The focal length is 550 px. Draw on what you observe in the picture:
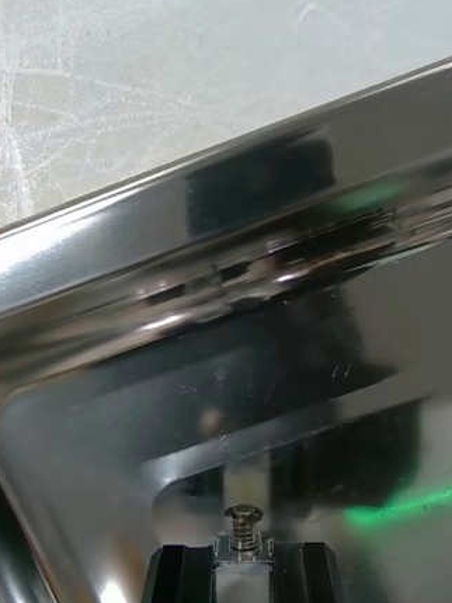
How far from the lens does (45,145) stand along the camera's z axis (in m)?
0.109

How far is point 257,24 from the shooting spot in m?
0.101

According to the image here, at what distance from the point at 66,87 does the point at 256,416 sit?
0.075 metres

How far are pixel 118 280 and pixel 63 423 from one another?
0.161 ft

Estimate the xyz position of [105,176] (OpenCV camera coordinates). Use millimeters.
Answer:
(-23, -24, 109)

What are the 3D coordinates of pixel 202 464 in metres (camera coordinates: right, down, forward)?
(-0.005, 0.035, 0.118)

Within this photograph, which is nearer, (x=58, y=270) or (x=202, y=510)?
(x=58, y=270)

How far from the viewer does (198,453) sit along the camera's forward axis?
11.8 cm

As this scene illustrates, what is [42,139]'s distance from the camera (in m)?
0.109

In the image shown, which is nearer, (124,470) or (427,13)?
(427,13)

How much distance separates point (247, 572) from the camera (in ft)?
0.325

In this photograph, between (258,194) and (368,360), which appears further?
(368,360)

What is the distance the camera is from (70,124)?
0.108 metres

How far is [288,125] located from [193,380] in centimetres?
5.8

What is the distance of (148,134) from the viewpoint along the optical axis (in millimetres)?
107

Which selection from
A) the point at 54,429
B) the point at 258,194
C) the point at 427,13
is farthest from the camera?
the point at 54,429

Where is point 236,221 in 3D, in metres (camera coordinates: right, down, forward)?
(0.002, -0.011, 0.078)

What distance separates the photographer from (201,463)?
0.118m

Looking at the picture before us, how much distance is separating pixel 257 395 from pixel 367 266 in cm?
3.4

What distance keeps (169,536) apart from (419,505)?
0.055 m

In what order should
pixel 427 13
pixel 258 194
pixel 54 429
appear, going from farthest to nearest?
pixel 54 429
pixel 427 13
pixel 258 194

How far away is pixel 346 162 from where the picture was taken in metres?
0.075

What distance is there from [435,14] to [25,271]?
3.33 inches
